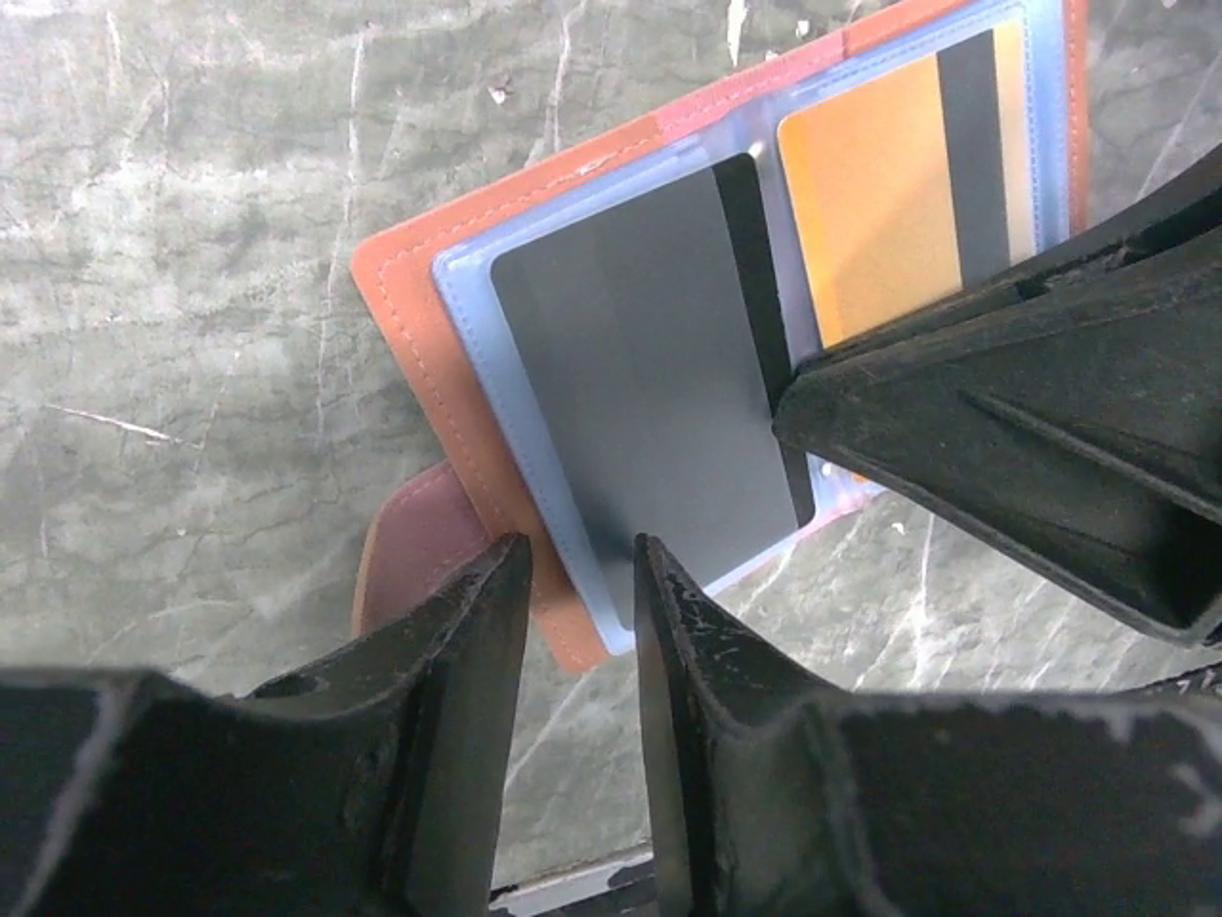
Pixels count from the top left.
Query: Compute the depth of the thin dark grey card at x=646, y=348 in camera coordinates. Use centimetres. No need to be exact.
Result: Approx. 14 cm.
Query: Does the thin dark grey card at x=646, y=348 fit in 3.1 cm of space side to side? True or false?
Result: False.
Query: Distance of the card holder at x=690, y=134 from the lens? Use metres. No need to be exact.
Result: Approx. 0.13 m.
